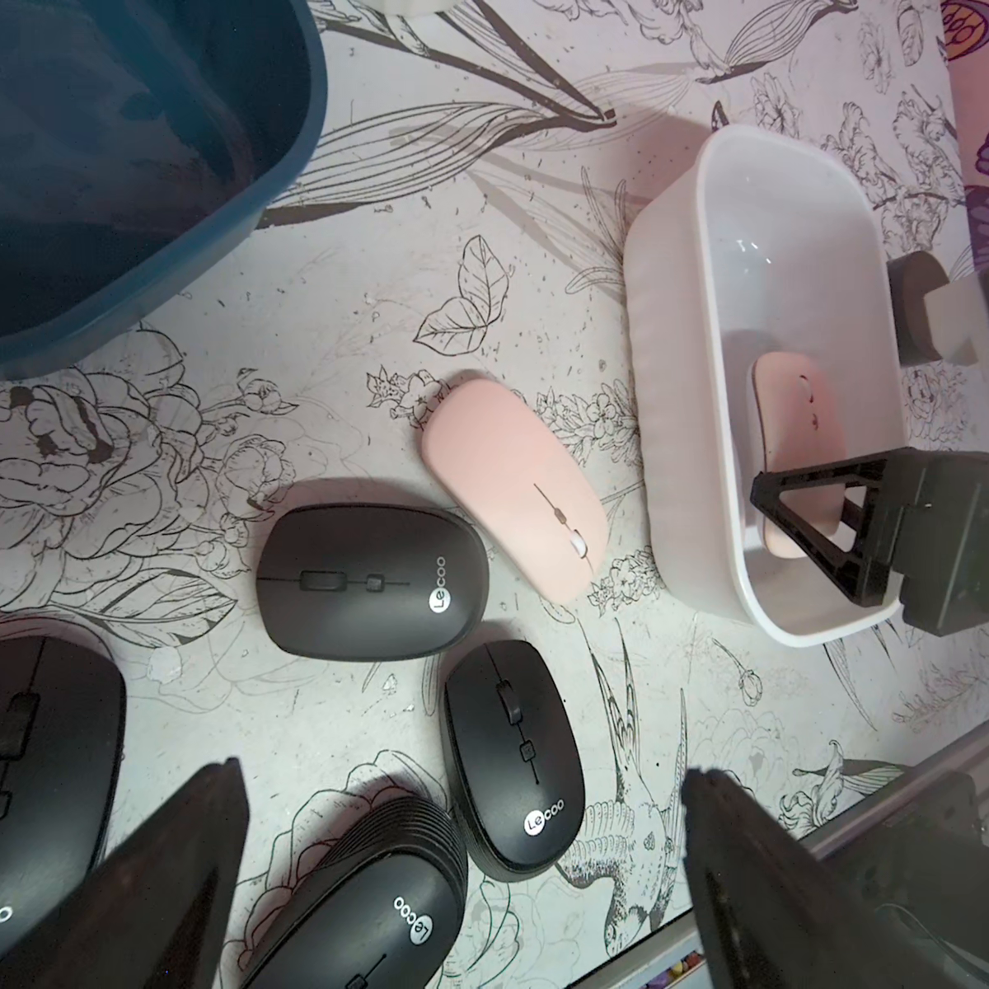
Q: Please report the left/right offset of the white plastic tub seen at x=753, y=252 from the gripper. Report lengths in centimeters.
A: right by 18.6
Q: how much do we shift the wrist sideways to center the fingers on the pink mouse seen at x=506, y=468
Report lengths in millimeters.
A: right by 17
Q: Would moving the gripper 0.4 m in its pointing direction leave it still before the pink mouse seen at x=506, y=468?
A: no
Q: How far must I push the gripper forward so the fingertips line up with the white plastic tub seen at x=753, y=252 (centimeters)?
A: 32.3
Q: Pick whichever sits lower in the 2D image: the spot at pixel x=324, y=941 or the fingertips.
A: the spot at pixel x=324, y=941
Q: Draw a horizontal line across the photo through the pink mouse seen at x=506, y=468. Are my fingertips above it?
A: no
